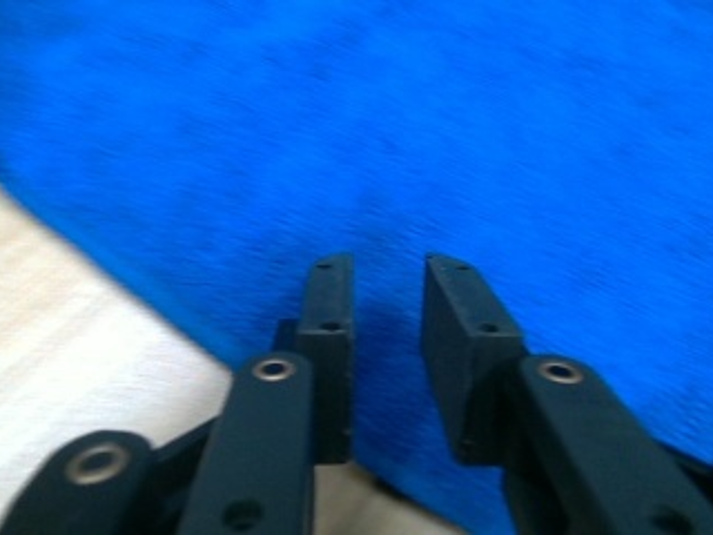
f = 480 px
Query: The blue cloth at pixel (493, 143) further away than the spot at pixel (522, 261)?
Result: Yes
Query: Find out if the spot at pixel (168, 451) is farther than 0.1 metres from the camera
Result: No
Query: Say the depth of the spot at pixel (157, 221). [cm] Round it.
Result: Close to 12 centimetres.
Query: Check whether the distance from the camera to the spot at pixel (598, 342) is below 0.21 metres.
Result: Yes
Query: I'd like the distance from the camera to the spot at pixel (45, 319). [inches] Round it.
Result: That's 4 inches.
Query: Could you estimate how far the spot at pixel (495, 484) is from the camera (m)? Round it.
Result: Close to 0.10 metres.
